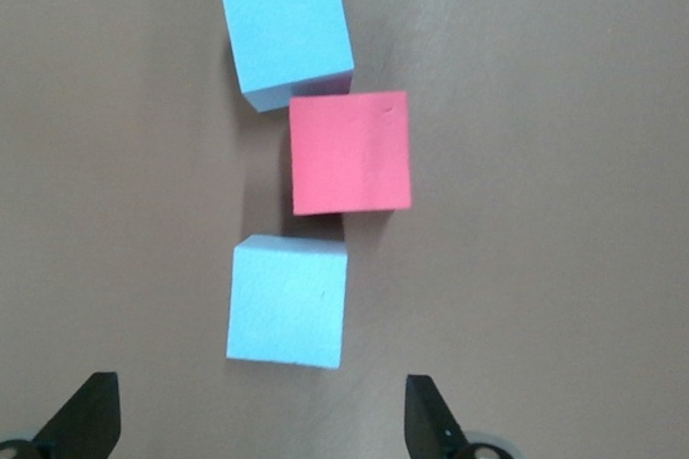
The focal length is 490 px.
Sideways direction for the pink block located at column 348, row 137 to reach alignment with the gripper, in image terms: left.
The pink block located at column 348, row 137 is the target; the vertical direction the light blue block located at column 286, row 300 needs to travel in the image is up.
